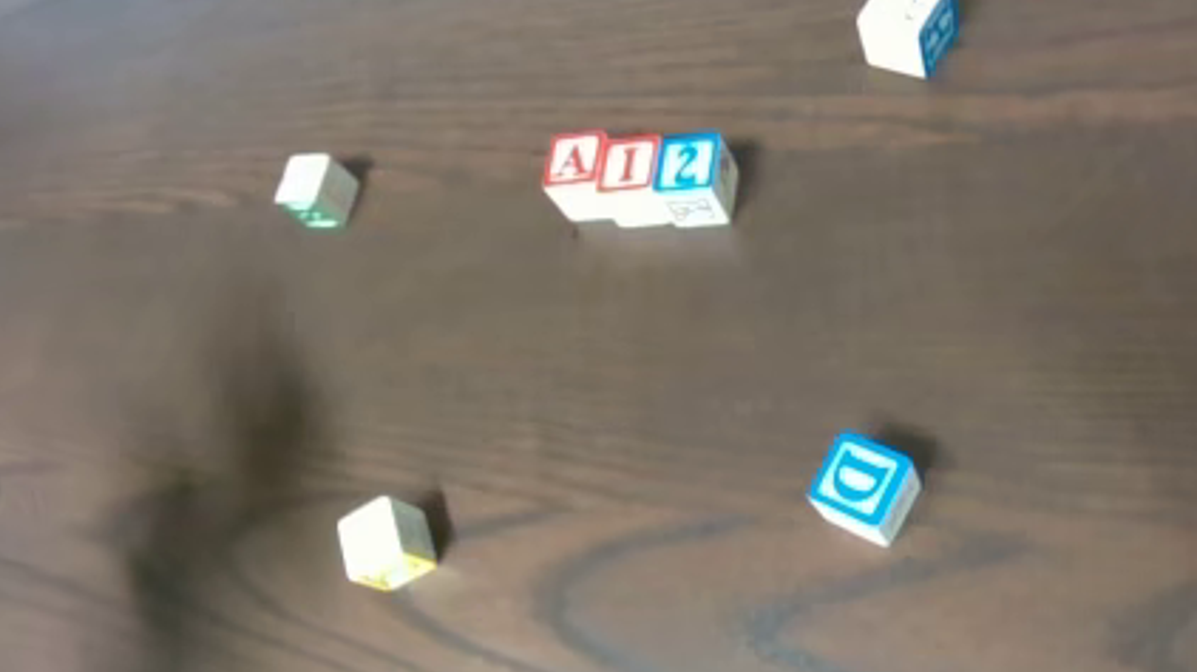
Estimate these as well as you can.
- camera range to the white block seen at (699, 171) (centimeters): 41.2
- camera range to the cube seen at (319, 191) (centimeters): 51.5
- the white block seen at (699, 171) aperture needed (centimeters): 3.7
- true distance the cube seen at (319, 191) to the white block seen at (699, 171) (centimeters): 23.4
